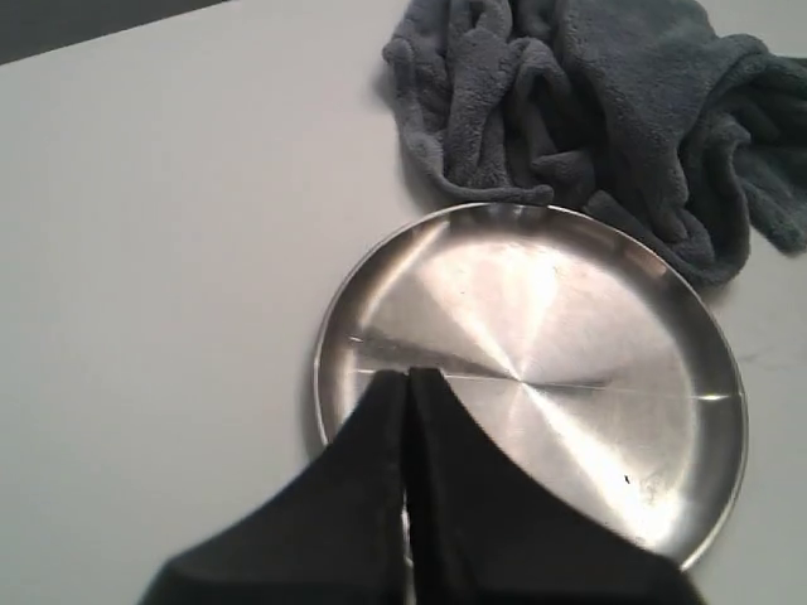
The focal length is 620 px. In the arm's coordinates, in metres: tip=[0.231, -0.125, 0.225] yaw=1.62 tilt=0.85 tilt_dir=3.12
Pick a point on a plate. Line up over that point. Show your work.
Plate: pixel (631, 380)
Going straight down, the gripper lands at: (366, 549)
Error right in the picture ≈ 0.162 m
Error up in the picture ≈ 0.099 m
Picture right, in the arm's axes = (cos(yaw), sin(yaw)) = (cos(1.62), sin(1.62)) = (-0.049, 0.999)
Picture up, in the arm's axes = (-sin(yaw), cos(yaw)) = (-0.999, -0.049)
Move = error right × picture right + error up × picture up = 0.162 × (-0.049, 0.999) + 0.099 × (-0.999, -0.049) = (-0.107, 0.157) m
Goal = tip + move = (0.231, -0.125) + (-0.107, 0.157) = (0.124, 0.032) m
Length of the move = √((-0.107)² + 0.157²) = 0.190 m
Lined up before moving (within 0.02 m)? 0.190 ≥ 0.02, so no
